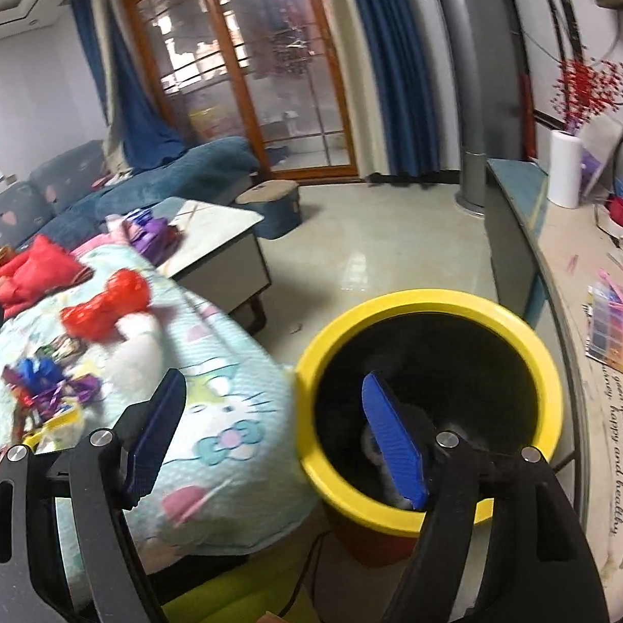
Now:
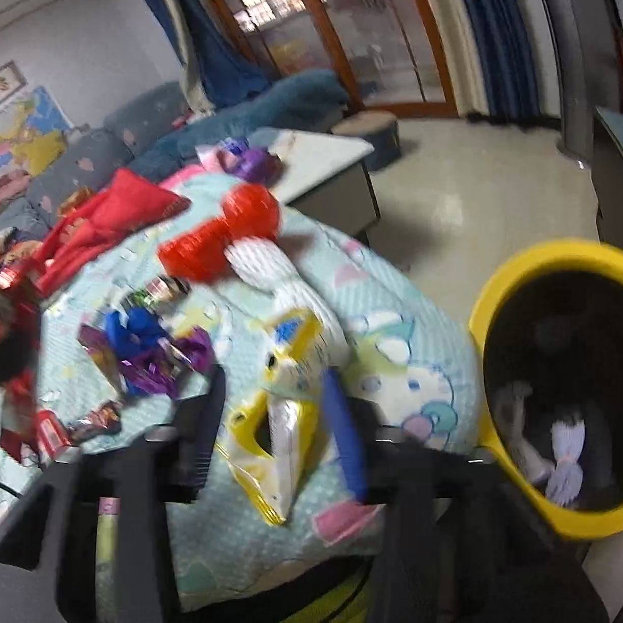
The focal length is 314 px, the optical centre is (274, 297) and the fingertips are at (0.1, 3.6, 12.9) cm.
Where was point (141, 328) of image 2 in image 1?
[47, 374]
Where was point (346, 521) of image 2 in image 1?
[186, 504]
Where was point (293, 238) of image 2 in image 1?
[164, 307]
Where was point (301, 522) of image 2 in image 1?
[150, 504]
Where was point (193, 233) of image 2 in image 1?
[86, 304]
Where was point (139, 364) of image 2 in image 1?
[46, 401]
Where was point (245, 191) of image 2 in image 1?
[123, 274]
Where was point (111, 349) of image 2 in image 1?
[26, 388]
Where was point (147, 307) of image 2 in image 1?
[53, 359]
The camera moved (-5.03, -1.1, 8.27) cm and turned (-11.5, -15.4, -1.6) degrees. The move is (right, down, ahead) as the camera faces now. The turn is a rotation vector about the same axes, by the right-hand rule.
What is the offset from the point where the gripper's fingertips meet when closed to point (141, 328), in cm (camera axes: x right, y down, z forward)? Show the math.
Match in image 1: (47, 374)
Lens distortion: too large to triangulate
Depth ≈ 26.3 cm
Right of the camera ≈ -11.9 cm
Down from the camera ≈ 2.8 cm
From the fingertips = (right, down, depth) − fingertips = (-11.9, 2.8, 26.3) − (0.1, 3.6, 12.9) = (-12.0, -0.8, 13.4) cm
Would the fingertips close on that exact spot? no
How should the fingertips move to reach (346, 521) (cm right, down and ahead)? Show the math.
Match in image 1: (186, 504)
Lens distortion: large, but it has little effect on this depth
Corrected for the turn = (186, 504) rotated by (11.5, 15.4, 1.6) degrees = (273, 416)
Parallax in y = 416 − 521 = -105 px
Pixels from centre = 416 − 297 = 119 px
Depth = (focal length × move down − pixels from centre × move ahead) / parallax = (314 × (-1.1) − 119 × 8.27) / (-105) = (-345.4 − 984.13) / (-105) = -1329.53 / (-105) = 12.7 cm
Right of the camera ≈ 3.7 cm
Down from the camera ≈ 11.4 cm
From the fingertips = (right, down, depth) − fingertips = (3.7, 11.4, 12.7) − (0.1, 3.6, 12.9) = (3.6, 7.8, -0.2) cm
Would the fingertips close on that exact spot? no
